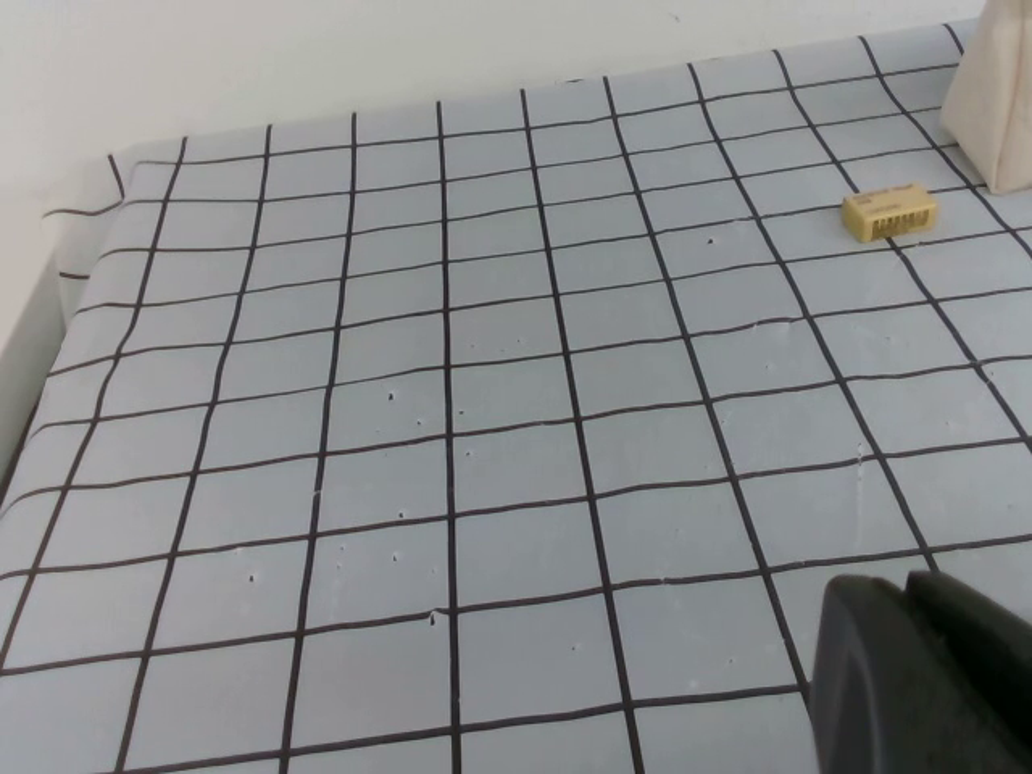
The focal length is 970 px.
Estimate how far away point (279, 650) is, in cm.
30.3
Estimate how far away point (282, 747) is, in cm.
27.9
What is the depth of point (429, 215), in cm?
49.1
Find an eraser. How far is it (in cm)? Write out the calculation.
Position in the image: (890, 213)
Endpoints: (885, 189), (895, 237)
Size in pixels = sqrt((895 - 885)^2 + (237 - 189)^2) = 49 px
Physical size: about 2.3 cm
Distance from the camera = focal length * physical size / size in pixels = 970 * 2.3 / 49 = 45.5 cm
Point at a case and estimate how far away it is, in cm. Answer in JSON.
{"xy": [995, 97], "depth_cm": 42.7}
